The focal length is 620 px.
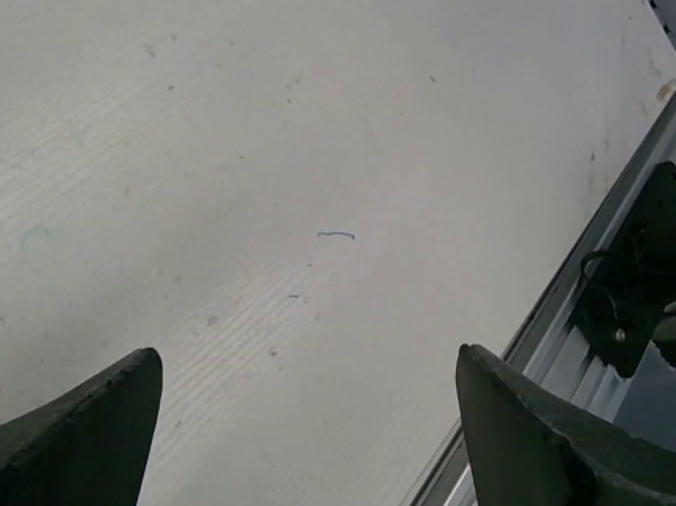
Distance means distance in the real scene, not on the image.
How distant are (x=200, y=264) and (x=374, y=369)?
4.48 inches

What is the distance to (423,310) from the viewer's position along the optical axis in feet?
1.205

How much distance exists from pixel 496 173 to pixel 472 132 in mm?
33

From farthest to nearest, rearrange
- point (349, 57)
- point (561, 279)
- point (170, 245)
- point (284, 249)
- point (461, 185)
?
point (561, 279)
point (461, 185)
point (349, 57)
point (284, 249)
point (170, 245)

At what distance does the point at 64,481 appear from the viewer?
9.3cm

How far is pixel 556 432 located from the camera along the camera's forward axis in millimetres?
90

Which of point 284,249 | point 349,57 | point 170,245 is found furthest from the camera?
point 349,57

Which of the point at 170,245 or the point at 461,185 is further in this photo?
the point at 461,185

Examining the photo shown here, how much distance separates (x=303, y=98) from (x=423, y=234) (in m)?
0.109

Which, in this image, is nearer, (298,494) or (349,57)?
(298,494)

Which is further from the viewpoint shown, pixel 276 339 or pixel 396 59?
pixel 396 59

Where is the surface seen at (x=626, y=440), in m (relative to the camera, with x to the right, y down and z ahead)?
(0.042, 0.027, 0.089)

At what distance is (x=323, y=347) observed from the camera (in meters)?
0.326

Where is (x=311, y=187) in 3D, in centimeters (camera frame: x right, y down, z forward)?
(-1.5, -3.6, 33.8)

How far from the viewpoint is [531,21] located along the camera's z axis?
0.472 m

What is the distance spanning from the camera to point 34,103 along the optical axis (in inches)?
10.50

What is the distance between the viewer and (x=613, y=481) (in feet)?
0.230

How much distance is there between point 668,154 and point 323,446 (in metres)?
0.422

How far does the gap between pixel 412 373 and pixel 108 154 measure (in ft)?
0.660

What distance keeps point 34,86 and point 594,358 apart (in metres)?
0.394

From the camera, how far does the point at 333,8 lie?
1.202ft

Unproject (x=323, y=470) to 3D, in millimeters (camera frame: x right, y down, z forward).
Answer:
(-7, 111, 315)

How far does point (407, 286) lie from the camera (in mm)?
363
